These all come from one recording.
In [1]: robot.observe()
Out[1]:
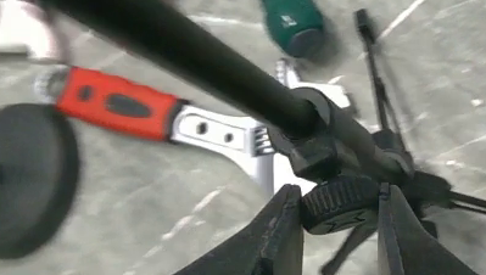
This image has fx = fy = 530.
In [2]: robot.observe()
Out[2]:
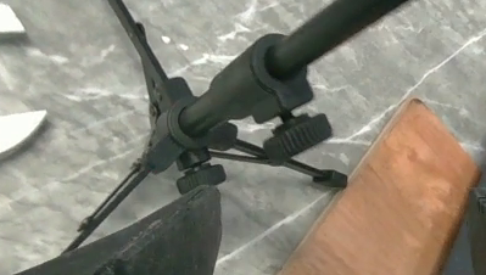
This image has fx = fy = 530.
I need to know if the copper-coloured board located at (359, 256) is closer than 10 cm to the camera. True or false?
false

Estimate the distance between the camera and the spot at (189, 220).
13.0 cm

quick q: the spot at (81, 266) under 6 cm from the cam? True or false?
false

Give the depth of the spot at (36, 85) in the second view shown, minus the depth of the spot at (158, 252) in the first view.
-5.7 cm

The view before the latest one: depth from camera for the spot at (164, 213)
34.9 cm

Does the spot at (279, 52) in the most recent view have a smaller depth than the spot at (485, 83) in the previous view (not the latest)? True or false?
true

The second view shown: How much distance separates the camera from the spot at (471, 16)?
41.7 cm

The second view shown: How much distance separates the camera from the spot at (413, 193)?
34.5 cm

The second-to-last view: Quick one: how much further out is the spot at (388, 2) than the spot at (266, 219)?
18.8 cm

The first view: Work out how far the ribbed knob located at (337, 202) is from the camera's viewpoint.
12.6 cm

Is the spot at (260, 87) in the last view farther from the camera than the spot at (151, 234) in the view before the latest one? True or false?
false

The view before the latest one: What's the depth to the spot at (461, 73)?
27.3 cm

